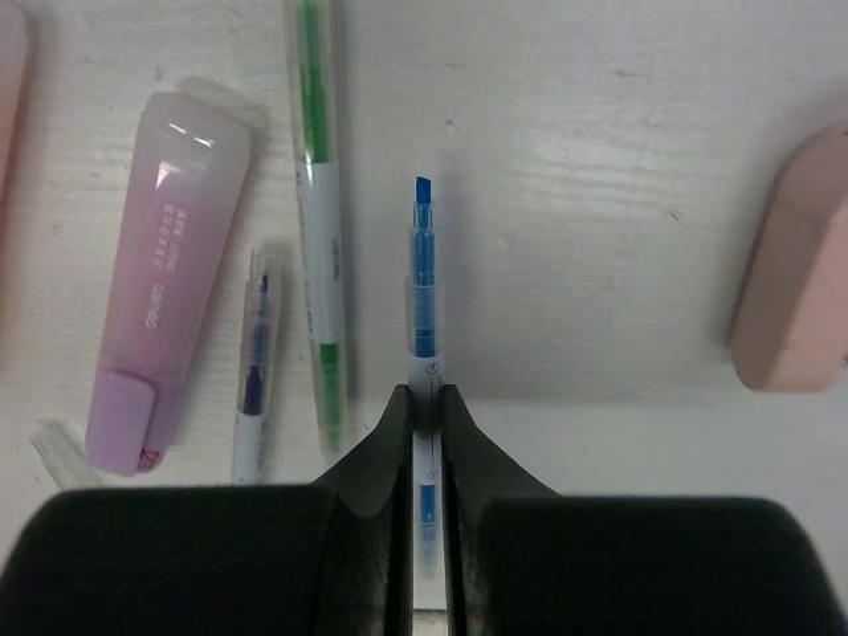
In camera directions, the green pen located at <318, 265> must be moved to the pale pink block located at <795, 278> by 110 mm to the right, 5 mm down and 17 mm back.
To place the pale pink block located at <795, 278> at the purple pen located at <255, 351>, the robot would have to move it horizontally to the left in the image.
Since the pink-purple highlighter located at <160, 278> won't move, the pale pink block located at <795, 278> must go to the left in the image to meet it.
